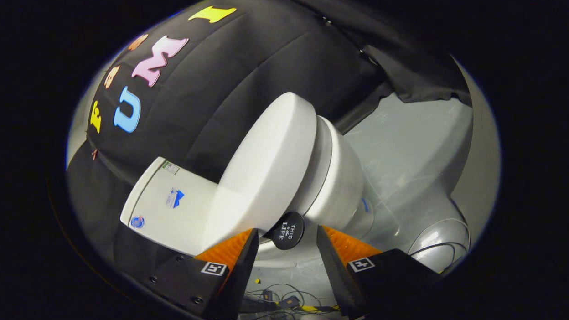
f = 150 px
> What is the depth value of the spot at pixel 263,63, in centimetres?
~53.7 cm
> I'm trying to figure out if the spot at pixel 181,210 or the spot at pixel 411,138 is closer to the camera. Which?
The spot at pixel 181,210
> What's nearer the camera in this picture, the spot at pixel 390,133 or the spot at pixel 184,227?
The spot at pixel 184,227
> Report the depth value at the spot at pixel 261,74. Answer in centimetres.
~57.2 cm
